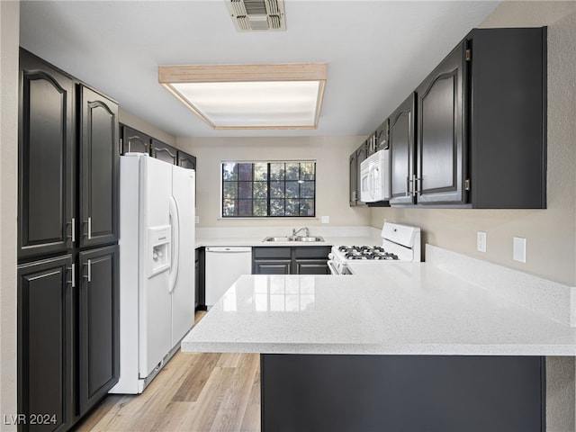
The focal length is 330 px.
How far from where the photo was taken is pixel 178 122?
12.5 ft

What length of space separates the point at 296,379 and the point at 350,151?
380 centimetres

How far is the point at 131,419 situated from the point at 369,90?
2.96 meters

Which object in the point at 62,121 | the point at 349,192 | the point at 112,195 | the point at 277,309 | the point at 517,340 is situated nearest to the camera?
the point at 517,340

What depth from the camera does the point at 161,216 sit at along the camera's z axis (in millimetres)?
2574

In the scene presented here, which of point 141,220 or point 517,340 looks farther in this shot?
point 141,220

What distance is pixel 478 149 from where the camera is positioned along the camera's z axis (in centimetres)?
127

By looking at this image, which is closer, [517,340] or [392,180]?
[517,340]

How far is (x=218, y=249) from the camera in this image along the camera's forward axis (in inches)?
158

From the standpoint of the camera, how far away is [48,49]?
2.10 meters

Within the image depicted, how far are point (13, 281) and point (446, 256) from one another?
7.84ft

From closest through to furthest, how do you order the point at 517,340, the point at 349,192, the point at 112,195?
the point at 517,340
the point at 112,195
the point at 349,192

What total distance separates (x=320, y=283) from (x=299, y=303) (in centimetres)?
44

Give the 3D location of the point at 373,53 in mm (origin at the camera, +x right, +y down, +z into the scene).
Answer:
(548, -1047, 2121)

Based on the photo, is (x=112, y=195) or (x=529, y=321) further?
(x=112, y=195)

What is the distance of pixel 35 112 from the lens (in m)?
1.55

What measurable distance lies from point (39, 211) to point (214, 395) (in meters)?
1.66

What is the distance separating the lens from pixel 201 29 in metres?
1.85

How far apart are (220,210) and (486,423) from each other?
13.0 feet

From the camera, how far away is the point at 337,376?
118 centimetres

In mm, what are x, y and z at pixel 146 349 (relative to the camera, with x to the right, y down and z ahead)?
(-998, 941, 2316)

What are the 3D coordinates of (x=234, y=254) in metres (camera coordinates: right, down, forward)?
(-0.65, 0.46, 3.97)

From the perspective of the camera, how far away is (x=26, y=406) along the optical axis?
1512 mm
